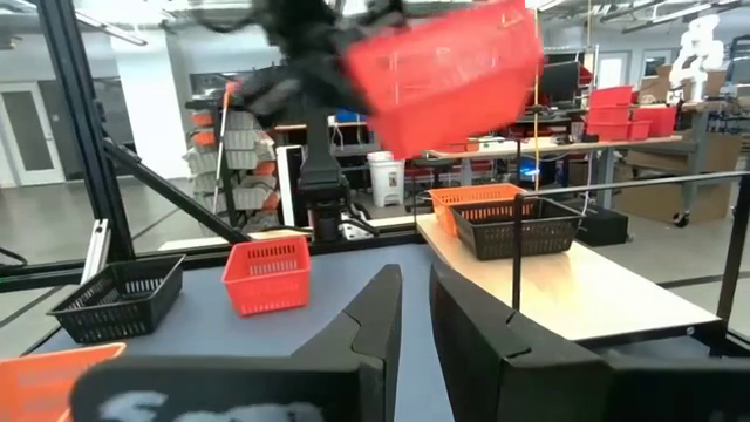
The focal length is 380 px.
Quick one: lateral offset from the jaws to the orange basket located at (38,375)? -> left by 306 mm
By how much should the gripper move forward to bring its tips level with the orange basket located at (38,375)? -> 161 mm
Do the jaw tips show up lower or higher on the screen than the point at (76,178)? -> lower
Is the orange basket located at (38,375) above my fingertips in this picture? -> no
